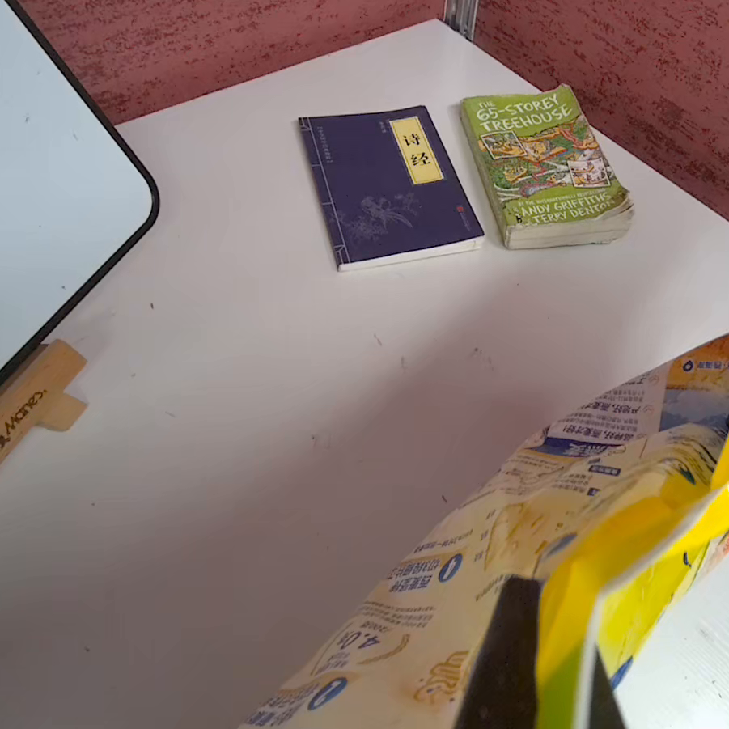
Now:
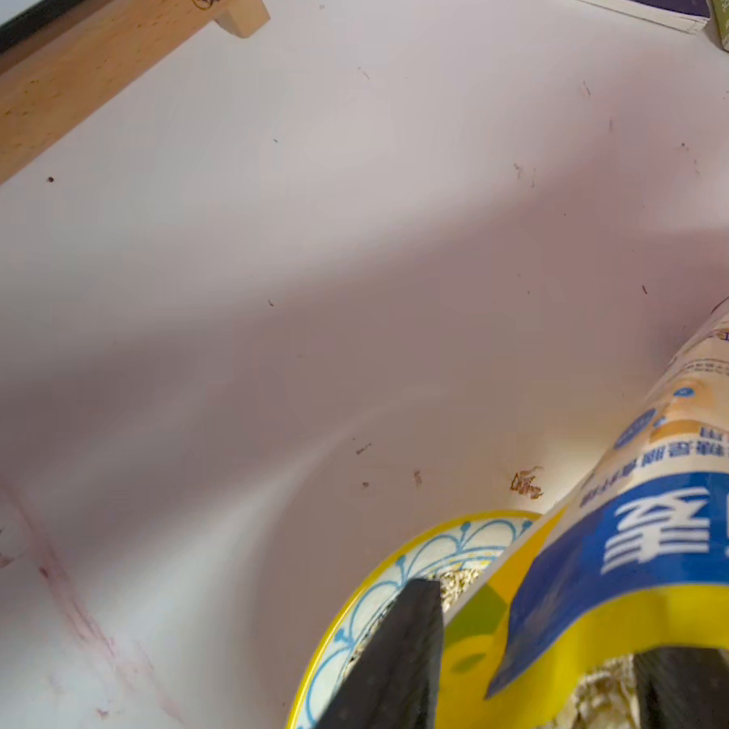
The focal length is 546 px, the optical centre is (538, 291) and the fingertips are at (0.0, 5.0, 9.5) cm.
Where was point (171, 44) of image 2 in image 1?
out of view
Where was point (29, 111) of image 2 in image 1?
out of view
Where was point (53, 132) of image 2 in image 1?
out of view
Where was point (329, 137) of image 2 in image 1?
[139, 482]
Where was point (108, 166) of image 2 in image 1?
out of view
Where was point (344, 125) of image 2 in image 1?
[152, 466]
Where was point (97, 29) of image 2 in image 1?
out of view
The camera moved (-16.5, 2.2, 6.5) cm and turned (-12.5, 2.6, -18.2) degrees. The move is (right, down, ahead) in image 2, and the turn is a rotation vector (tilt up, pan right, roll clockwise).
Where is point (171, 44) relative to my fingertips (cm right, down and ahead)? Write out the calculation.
In image 1: out of view, so can't triangulate
Depth ≈ 19.2 cm
Right of the camera ≈ -12.9 cm
Down from the camera ≈ -8.1 cm
From the fingertips = (right, down, depth) - fingertips = (-12.9, -8.1, 19.2) - (0.0, 5.0, 9.5) = (-12.9, -13.1, 9.7) cm
Between the fingers? no
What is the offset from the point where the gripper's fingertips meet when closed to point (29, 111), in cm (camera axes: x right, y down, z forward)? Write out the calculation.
In image 1: out of view, so can't triangulate
Depth ≈ 15.8 cm
Right of the camera ≈ -14.8 cm
Down from the camera ≈ -4.9 cm
From the fingertips = (right, down, depth) - fingertips = (-14.8, -4.9, 15.8) - (0.0, 5.0, 9.5) = (-14.8, -9.9, 6.3) cm
Between the fingers? no
